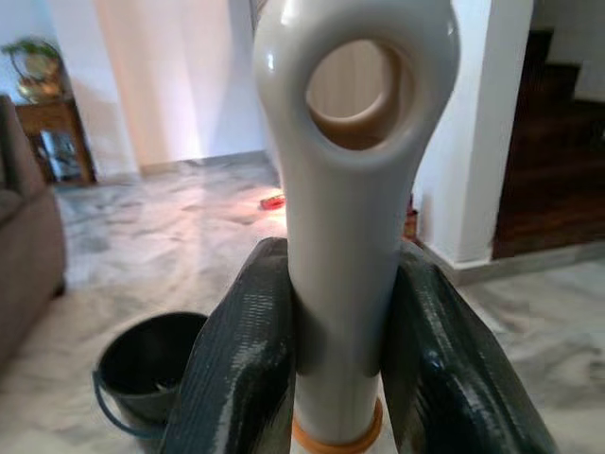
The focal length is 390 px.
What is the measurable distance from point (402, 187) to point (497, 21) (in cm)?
128.0

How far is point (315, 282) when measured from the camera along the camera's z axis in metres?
0.067

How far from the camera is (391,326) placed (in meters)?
0.078

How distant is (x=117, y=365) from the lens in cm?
93.0

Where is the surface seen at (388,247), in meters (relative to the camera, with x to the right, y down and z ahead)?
(0.014, 0.004, 0.067)

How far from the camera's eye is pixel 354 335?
7.3cm

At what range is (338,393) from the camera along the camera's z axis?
83 mm

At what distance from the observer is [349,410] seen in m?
0.088

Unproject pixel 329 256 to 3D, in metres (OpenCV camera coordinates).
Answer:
(0.004, 0.005, 0.064)

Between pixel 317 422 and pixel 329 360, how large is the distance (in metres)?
0.024

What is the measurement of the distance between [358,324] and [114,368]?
1027 millimetres

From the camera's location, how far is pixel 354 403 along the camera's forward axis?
88mm

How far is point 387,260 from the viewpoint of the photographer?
2.68 inches

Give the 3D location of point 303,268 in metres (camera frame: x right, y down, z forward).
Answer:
(-0.001, 0.008, 0.067)

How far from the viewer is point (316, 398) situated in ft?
0.275
